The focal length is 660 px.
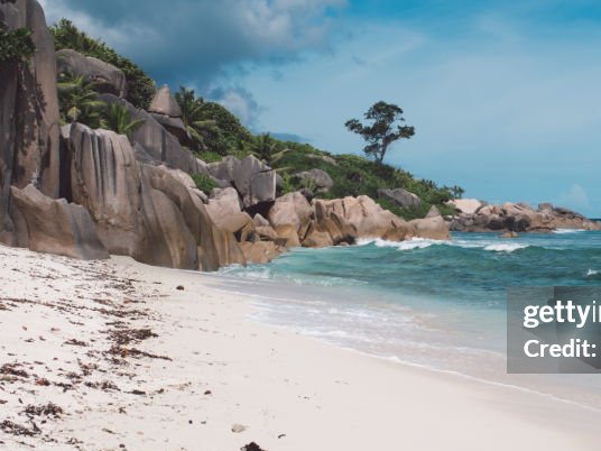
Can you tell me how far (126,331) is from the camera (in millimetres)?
8793

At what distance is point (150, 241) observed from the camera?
2130 centimetres

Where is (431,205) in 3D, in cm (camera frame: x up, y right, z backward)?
(232, 1558, -7671)

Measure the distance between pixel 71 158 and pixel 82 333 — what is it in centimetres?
1450

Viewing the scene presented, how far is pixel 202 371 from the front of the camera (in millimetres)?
6993

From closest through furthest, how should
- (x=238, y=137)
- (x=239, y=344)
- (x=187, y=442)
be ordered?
(x=187, y=442) < (x=239, y=344) < (x=238, y=137)

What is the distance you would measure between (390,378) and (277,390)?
6.14 feet

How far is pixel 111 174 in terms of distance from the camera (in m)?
21.1

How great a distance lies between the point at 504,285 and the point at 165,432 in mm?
19093

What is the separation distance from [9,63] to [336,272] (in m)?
13.4

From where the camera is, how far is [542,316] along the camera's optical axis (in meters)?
15.6

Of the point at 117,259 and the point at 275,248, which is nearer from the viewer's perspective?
the point at 117,259

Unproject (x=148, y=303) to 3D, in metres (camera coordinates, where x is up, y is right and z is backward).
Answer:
(-1.34, -2.58, -11.96)

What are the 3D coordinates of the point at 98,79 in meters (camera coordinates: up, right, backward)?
(8.59, -11.63, -40.20)

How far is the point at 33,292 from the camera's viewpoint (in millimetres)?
10422

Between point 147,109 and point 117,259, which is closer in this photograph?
point 117,259

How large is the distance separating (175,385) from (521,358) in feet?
20.8

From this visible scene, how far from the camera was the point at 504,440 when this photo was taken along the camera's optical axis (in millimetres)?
5839

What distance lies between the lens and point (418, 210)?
73.1m

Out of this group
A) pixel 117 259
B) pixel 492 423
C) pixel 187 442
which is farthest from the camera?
pixel 117 259

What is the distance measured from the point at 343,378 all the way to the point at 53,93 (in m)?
17.0

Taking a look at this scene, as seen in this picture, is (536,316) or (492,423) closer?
(492,423)

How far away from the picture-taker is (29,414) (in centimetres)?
488
